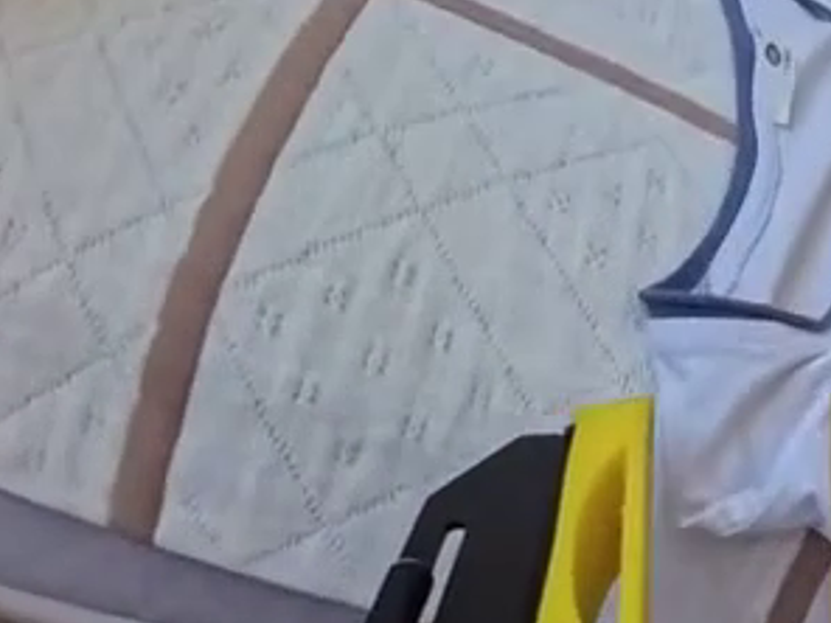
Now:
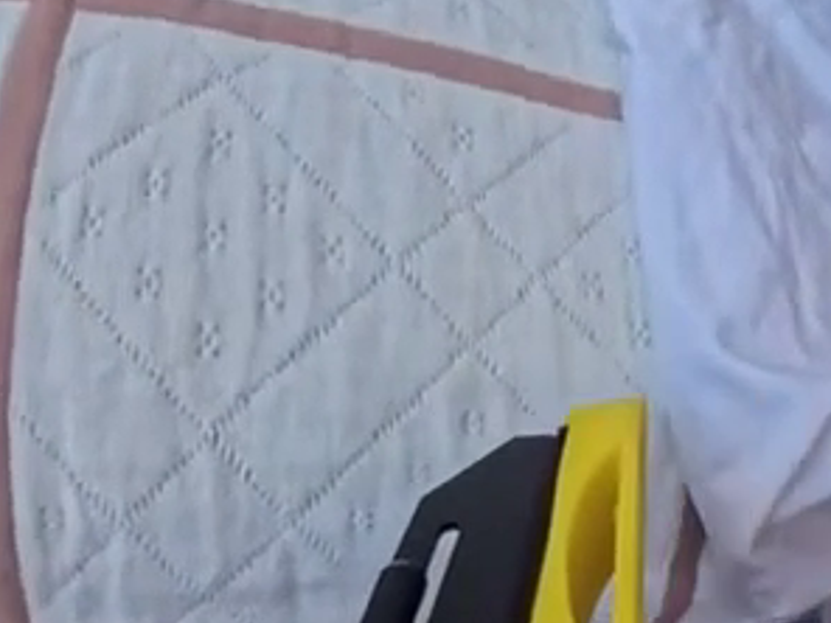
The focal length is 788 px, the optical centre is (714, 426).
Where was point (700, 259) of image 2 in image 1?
out of view
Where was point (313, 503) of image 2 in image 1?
out of view
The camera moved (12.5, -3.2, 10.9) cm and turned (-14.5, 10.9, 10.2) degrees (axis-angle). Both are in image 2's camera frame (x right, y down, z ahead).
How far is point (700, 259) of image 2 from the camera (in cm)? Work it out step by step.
In image 1: out of view, so can't triangulate
Depth by eye ≈ 22.8 cm
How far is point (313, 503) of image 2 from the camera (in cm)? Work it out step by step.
In image 1: out of view, so can't triangulate
Depth by eye ≈ 17.2 cm
